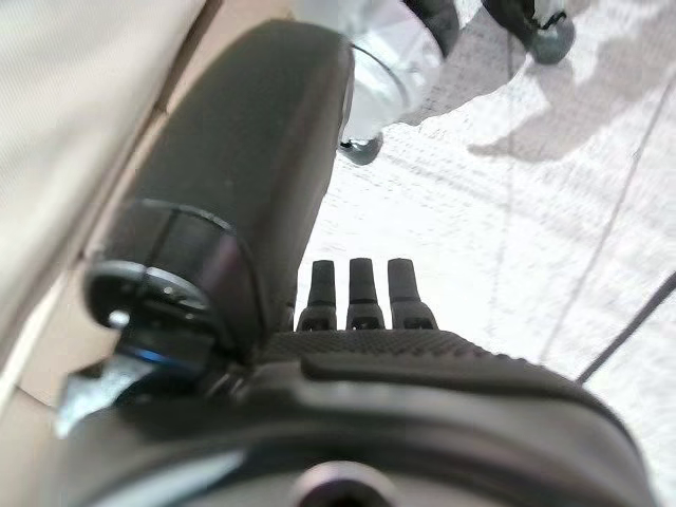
Operator: Estimate the real-world distance between the surface at (584, 19) and the surface at (551, 254). (Unit: mm) Roughly is fine.
Robot: They're about 368mm apart.
Operator: What depth would a depth sensor at the camera report for the surface at (480, 317)? (Unit: mm) Roughly is fine.
Robot: The depth is 537mm.
Operator: How far would I have to move to get from the surface at (504, 42) to the surface at (562, 340) in a straight line? (Unit: mm) Roughly is fine.
Robot: Looks like 486mm.
Operator: distance the surface at (432, 102) and the surface at (480, 317)
(Unit: mm) Roughly is fine.
Robot: About 371mm.
Operator: distance from camera to the surface at (551, 254)? (Unit: mm) Roughly is fine.
Robot: Its depth is about 499mm.
Operator: i need the depth for the surface at (504, 42)
(Unit: mm) Roughly is fine.
Robot: Approximately 519mm.
Operator: For this image, determine the depth of the surface at (584, 19). (Unit: mm) Roughly is fine.
Robot: That's 487mm.
